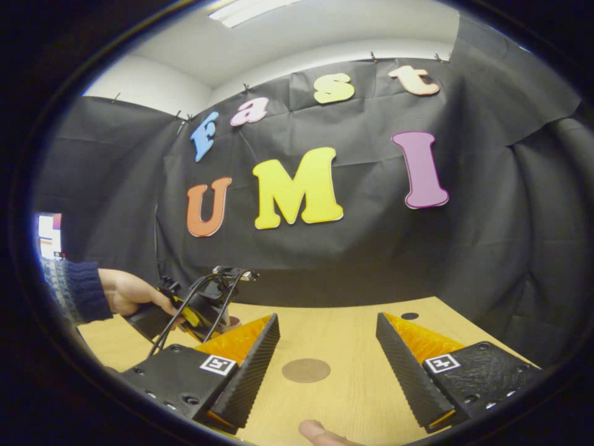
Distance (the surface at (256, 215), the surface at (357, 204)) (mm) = 409
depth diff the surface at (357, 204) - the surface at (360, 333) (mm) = 205
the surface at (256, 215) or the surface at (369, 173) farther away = surface at (256, 215)
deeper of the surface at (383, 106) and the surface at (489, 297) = surface at (383, 106)
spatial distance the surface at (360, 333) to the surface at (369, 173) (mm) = 559
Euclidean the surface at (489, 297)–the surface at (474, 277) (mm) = 126
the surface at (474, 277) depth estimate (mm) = 444
